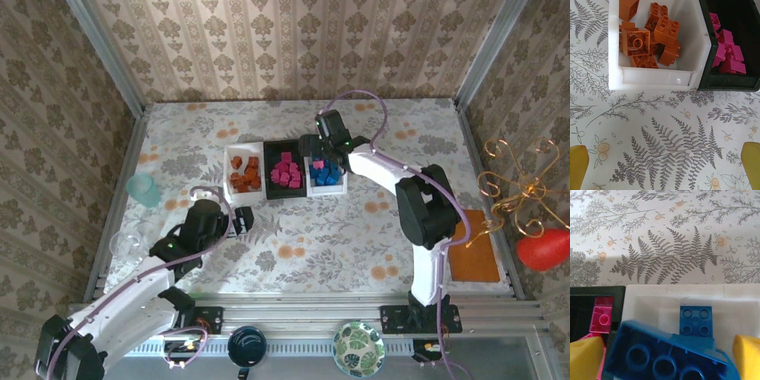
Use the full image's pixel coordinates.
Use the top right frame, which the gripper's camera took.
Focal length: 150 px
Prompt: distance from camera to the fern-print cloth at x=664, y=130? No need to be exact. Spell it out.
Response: eight inches

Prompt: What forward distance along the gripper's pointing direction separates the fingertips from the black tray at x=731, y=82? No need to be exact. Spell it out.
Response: six inches

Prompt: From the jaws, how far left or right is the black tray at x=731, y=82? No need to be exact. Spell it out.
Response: right four inches

